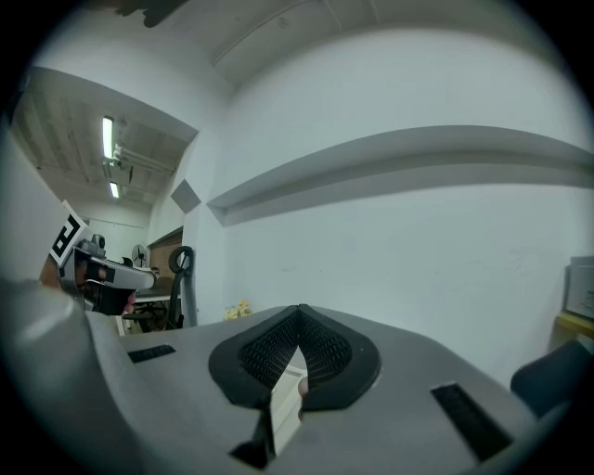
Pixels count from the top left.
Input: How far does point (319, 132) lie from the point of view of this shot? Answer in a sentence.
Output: Point (319, 132) has a depth from the camera of 46.4 cm.
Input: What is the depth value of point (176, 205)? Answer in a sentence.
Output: In camera coordinates, point (176, 205) has a depth of 142.6 cm.
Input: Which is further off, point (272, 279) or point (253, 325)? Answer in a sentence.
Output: Between point (253, 325) and point (272, 279), the one that lies farther from the camera is point (272, 279).
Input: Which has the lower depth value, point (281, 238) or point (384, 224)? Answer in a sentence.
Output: Of point (281, 238) and point (384, 224), nearest the camera position is point (384, 224).
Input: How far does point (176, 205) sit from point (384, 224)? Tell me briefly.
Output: Straight-line distance, point (384, 224) to point (176, 205): 211.7 cm.
